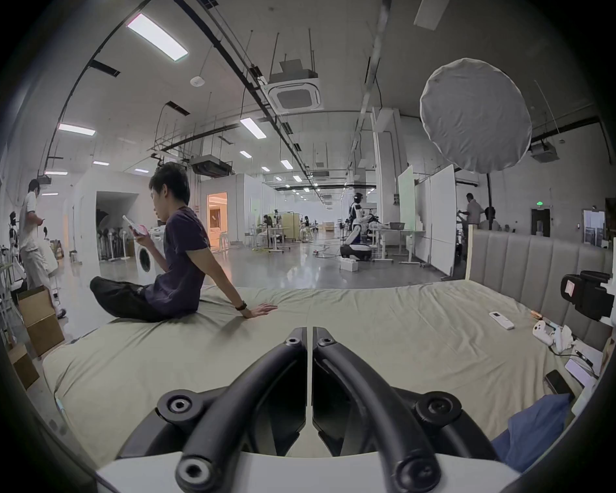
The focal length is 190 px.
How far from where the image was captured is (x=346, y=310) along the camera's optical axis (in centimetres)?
78.5

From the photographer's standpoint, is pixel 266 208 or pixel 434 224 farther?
pixel 266 208

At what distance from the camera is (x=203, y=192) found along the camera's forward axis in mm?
7032

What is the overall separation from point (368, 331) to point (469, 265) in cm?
99.1

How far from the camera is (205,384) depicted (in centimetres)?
33.4

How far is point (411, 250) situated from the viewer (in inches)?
159.22

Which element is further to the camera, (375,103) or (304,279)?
(375,103)

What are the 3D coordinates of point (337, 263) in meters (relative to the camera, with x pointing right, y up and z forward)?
(0.647, -0.370, 4.004)

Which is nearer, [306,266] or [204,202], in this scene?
[306,266]

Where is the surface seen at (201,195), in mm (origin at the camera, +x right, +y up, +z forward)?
(-4654, 2252, 7047)

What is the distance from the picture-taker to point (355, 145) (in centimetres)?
650.3

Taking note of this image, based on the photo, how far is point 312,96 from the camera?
270.3cm

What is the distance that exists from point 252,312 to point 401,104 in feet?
23.769

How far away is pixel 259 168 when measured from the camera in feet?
25.720

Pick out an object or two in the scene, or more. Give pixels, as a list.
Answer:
- blue garment (534,434)

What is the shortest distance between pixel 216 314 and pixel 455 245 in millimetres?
3024

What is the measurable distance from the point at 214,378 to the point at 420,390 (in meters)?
0.515

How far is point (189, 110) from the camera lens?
13.722ft
